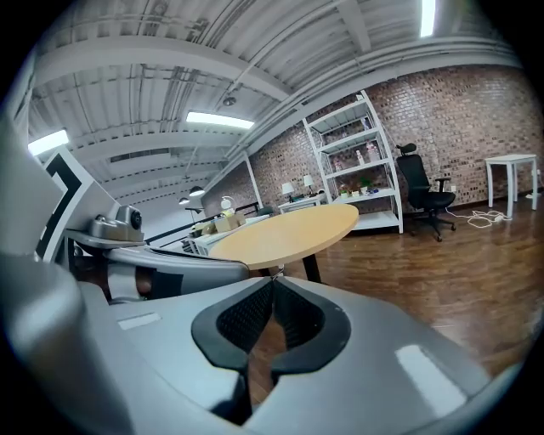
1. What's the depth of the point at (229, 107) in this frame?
7 feet.
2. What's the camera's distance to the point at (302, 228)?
2 feet.
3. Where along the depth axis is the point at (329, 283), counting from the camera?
4 feet.
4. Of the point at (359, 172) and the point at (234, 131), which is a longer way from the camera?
The point at (234, 131).
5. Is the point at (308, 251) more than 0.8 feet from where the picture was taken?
Yes.
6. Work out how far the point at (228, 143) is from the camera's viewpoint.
10 feet.
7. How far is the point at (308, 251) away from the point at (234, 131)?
13 feet.
